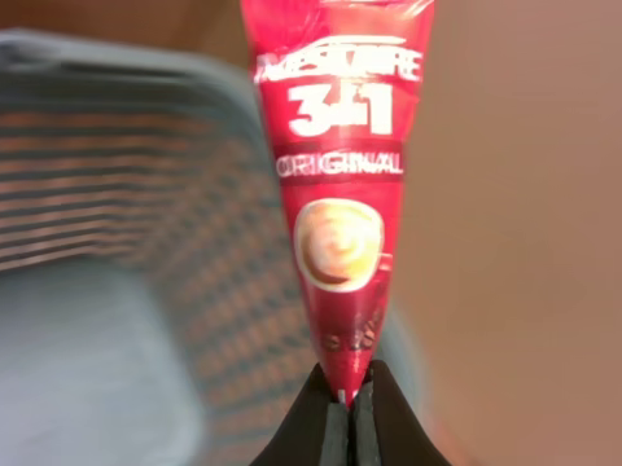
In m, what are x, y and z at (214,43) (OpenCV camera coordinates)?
(-0.134, -0.266, 0.604)

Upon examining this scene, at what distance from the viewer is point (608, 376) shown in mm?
506

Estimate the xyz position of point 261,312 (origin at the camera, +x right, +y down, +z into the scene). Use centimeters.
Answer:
(-4.2, 6.9, 36.8)

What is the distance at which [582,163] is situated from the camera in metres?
0.443

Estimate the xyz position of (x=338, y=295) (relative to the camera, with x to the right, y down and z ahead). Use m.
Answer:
(0.005, 0.012, 0.077)

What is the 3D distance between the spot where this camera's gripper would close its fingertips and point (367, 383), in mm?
14

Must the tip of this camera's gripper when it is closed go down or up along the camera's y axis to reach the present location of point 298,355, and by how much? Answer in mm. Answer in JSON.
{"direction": "down", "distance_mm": 68}

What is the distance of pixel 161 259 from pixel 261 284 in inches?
4.75

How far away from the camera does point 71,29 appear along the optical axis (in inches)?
20.11

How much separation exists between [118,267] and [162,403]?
0.140 meters

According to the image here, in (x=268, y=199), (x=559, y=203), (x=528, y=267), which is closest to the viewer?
(x=268, y=199)

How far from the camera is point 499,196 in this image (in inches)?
20.16

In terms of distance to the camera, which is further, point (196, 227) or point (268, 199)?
point (196, 227)

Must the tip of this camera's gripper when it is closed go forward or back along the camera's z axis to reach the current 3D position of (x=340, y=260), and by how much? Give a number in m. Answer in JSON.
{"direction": "back", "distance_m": 0.018}

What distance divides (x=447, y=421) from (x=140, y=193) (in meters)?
0.585

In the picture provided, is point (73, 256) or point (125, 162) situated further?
point (73, 256)

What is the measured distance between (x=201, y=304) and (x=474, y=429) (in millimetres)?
514

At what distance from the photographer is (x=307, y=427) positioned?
64 millimetres

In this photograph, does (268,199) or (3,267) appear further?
(3,267)

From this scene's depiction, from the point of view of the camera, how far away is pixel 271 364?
37.6cm

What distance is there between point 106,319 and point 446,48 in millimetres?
473

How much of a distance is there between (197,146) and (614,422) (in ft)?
2.029

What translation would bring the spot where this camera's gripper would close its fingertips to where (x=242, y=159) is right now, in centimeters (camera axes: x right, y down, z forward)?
(-5.9, -8.9, 22.9)

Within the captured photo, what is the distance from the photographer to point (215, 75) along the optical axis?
297mm

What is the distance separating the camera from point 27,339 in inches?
14.63

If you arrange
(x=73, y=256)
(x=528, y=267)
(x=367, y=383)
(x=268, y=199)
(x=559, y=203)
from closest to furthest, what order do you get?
1. (x=367, y=383)
2. (x=268, y=199)
3. (x=73, y=256)
4. (x=559, y=203)
5. (x=528, y=267)

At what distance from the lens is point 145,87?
11.30 inches
